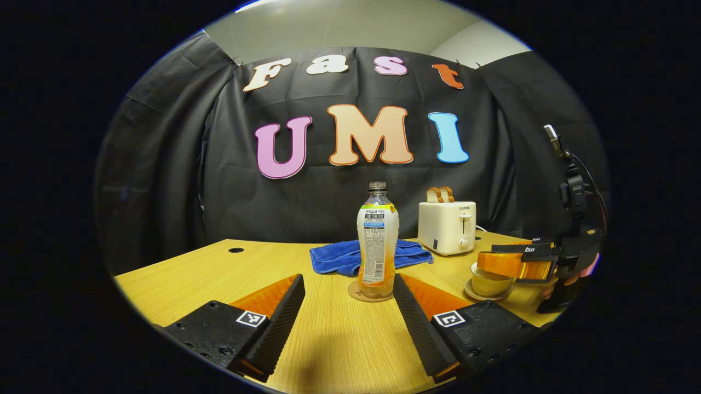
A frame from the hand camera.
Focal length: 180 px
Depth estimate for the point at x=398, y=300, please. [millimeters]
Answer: Estimated at 117 mm.
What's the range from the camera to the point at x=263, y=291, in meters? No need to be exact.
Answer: That's 0.10 m.
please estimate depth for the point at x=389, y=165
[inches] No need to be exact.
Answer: About 27 in from the camera.
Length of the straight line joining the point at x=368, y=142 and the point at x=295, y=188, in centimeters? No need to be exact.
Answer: Roughly 36 cm.
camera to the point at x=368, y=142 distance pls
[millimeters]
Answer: The point at x=368, y=142 sits about 675 mm away.
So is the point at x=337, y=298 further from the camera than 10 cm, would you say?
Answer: yep
